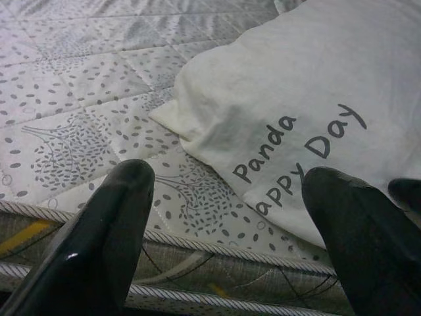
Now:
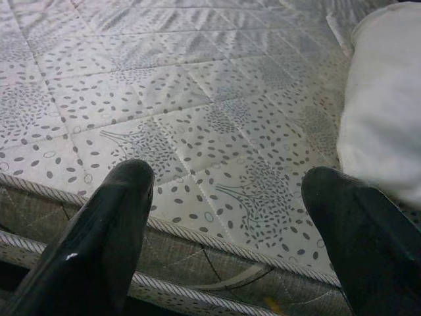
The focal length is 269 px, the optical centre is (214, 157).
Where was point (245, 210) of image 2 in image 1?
[184, 199]
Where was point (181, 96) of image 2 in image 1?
[118, 85]
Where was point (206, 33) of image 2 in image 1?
[146, 17]
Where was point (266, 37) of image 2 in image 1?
[211, 21]
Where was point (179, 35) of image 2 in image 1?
[117, 21]
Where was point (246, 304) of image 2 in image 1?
[192, 292]
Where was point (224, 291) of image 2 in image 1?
[167, 282]
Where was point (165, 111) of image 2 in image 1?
[99, 102]
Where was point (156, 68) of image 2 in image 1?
[89, 57]
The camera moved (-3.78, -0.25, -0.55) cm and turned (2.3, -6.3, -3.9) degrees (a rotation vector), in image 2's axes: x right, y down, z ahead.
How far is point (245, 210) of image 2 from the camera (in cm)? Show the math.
In image 1: (184, 199)
Lens distortion: small
Corrected for the turn = (184, 199) rotated by (-2.3, 6.3, 3.9) degrees = (210, 209)
Shift in x = 210 - 245 = -35 px
Pixels from centre = 210 - 214 = -4 px
Depth = (focal length * move right - pixels from centre * move ahead) / shift = (269 * (-3.78) - (-4) * (-0.55)) / (-35) = (-1016.82 - 2.2) / (-35) = -1019.02 / (-35) = 29.1 cm
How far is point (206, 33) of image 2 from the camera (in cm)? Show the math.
In image 1: (146, 17)
Lens distortion: small
Corrected for the turn = (146, 17) rotated by (-2.3, 6.3, 3.9) degrees = (187, 30)
Shift in x = 187 - 206 = -19 px
Pixels from centre = 187 - 214 = -27 px
Depth = (focal length * move right - pixels from centre * move ahead) / shift = (269 * (-3.78) - (-27) * (-0.55)) / (-19) = (-1016.82 - 14.85) / (-19) = -1031.67 / (-19) = 54.3 cm
